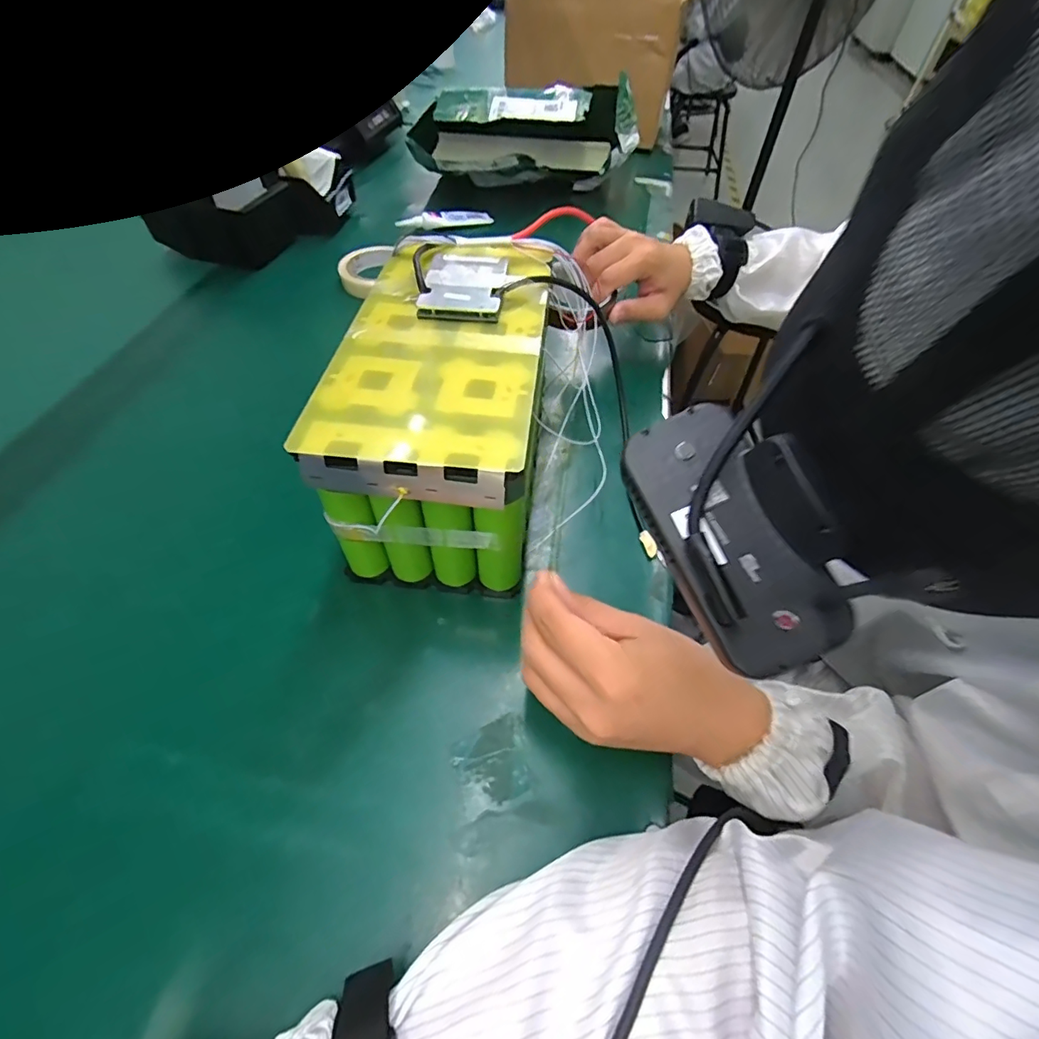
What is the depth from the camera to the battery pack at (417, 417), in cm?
41.7
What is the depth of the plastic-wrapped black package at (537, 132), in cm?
77.4
